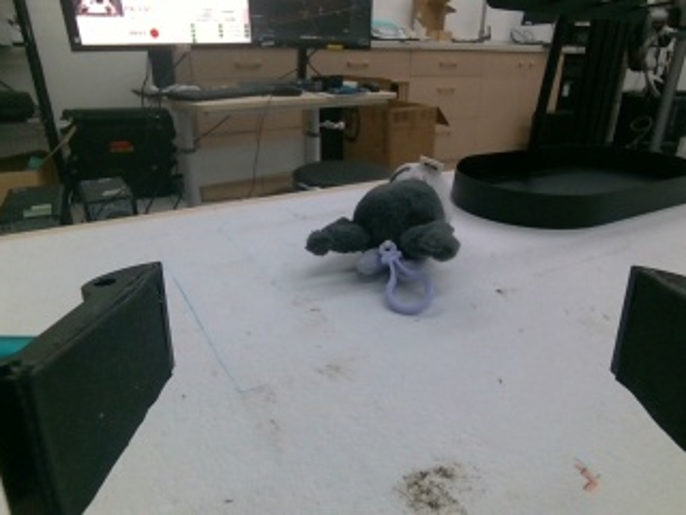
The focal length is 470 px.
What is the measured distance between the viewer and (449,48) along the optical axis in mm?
2819

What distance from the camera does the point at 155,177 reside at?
101.44 inches

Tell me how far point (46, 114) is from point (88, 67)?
0.439 metres

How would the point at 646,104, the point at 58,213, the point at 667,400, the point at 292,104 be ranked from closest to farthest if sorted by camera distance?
the point at 667,400
the point at 58,213
the point at 292,104
the point at 646,104

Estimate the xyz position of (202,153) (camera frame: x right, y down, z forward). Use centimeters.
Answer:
(-58.0, -43.0, 192.4)

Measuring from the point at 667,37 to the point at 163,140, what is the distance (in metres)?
3.271

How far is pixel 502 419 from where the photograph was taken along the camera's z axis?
0.187 meters

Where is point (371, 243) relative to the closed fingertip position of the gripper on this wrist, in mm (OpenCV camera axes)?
(8, -16, 185)

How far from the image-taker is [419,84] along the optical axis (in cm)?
280.5

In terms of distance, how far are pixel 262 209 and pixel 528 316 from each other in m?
0.262

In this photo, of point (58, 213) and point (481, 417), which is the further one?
point (58, 213)

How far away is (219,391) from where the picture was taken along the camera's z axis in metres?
0.202

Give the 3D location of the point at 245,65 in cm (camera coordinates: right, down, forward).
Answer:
(-49.3, -97.2, 235.4)

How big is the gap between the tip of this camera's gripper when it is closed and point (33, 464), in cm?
7.7

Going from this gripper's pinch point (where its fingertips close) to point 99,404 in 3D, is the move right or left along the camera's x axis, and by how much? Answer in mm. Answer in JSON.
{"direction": "left", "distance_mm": 46}

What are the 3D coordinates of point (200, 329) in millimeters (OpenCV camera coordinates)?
(-76, 38, 248)

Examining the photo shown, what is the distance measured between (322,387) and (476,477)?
0.074 metres

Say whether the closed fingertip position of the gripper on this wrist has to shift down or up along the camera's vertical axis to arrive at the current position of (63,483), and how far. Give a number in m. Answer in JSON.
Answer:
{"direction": "down", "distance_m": 0.021}

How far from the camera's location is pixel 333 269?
0.316m

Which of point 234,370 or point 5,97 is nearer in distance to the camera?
point 234,370

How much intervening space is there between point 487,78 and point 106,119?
2.298 m

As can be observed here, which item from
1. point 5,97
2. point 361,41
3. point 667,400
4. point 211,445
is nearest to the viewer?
point 667,400

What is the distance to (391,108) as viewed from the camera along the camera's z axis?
2243 millimetres

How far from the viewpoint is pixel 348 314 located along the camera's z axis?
0.263 metres

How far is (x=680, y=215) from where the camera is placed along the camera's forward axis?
1.401ft

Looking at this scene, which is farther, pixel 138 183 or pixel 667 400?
pixel 138 183

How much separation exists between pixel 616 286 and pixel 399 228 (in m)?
0.144
